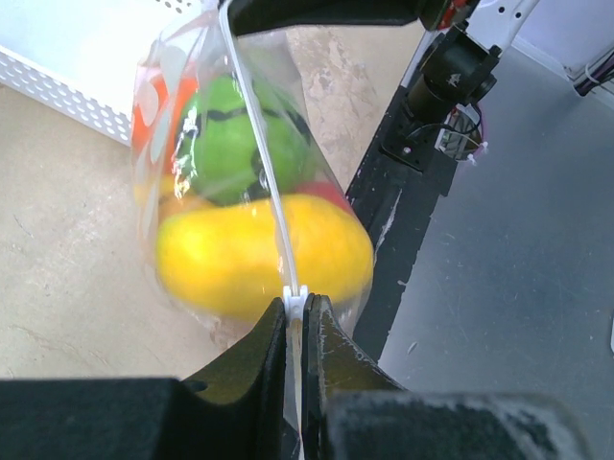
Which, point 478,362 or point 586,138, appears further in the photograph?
point 586,138

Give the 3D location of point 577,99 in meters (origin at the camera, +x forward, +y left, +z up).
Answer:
(0.709, -0.483, 0.234)

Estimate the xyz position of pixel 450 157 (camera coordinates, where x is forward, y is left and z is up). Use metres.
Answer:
(0.577, -0.205, 0.103)

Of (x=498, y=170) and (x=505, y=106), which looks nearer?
(x=498, y=170)

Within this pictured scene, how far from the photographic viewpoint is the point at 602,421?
1.608 feet

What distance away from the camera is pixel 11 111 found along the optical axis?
447 mm

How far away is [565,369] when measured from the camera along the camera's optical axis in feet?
1.647

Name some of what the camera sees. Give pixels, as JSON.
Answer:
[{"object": "orange fruit", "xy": [177, 101]}, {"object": "zipper", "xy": [263, 147]}]

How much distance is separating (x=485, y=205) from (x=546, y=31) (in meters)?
0.385

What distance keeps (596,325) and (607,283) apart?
0.245 feet

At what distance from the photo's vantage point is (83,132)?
45.9 centimetres

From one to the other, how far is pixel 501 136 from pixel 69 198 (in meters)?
0.586

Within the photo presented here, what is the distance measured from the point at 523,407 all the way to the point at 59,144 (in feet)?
1.682

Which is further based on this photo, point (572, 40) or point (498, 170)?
point (572, 40)

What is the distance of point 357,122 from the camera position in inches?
22.29

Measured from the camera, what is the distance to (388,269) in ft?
1.598

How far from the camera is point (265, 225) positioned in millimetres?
172

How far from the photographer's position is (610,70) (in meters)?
0.692
